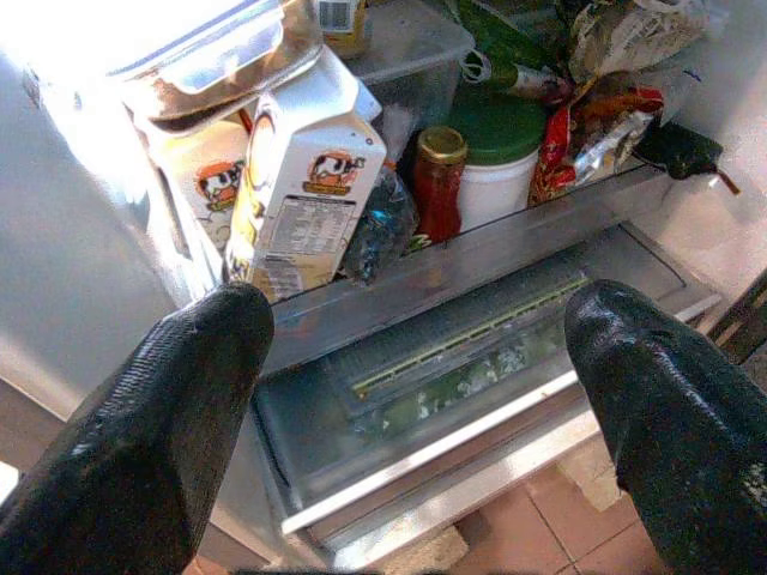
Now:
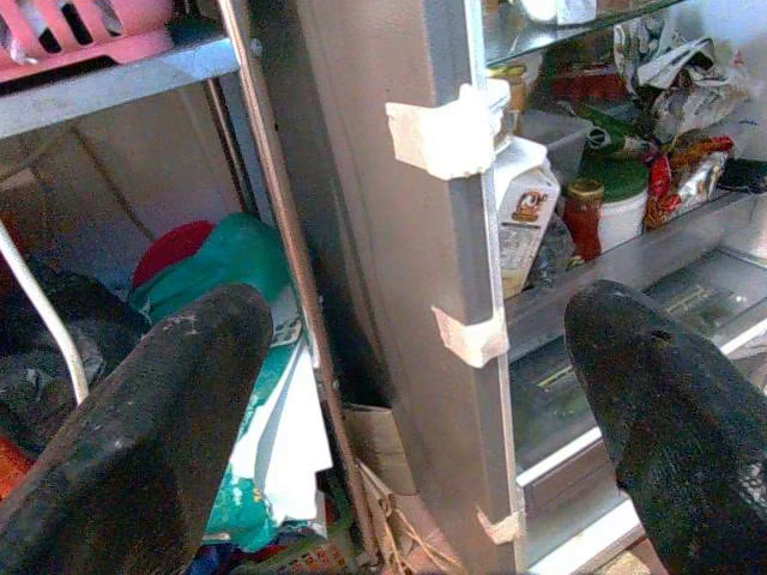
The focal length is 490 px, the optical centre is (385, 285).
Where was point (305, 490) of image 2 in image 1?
out of view
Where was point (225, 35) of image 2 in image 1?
out of view
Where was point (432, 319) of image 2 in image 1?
hidden
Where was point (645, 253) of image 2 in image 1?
[521, 234]
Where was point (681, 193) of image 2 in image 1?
[579, 164]
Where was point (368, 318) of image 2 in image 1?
hidden
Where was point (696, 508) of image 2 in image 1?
on the gripper
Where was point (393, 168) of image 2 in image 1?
out of view
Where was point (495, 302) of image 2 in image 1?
hidden
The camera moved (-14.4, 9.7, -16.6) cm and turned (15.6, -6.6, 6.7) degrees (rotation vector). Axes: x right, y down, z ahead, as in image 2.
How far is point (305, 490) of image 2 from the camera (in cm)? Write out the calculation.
Same point in image 1: out of view, so can't triangulate
Depth by eye ≈ 46.6 cm
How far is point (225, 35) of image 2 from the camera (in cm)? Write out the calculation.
Same point in image 1: out of view, so can't triangulate
Depth by eye ≈ 34.3 cm
